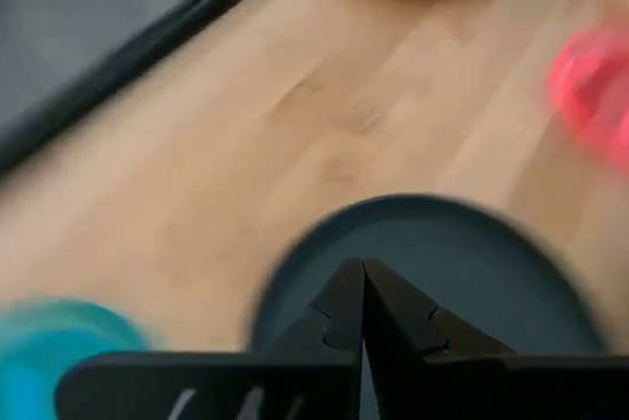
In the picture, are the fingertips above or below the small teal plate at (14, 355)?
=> above
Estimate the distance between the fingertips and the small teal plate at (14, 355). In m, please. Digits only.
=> 0.226
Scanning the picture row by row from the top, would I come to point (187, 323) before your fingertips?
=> no
